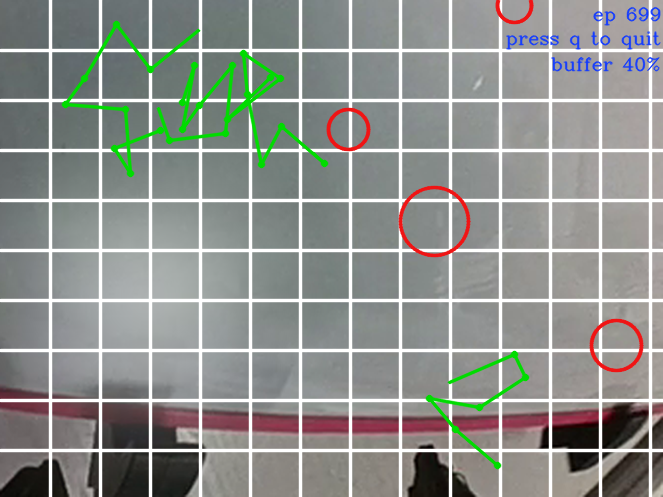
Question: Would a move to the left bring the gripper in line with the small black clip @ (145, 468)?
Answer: Yes.

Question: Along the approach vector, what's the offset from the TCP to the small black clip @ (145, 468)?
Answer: About 1.2 cm.

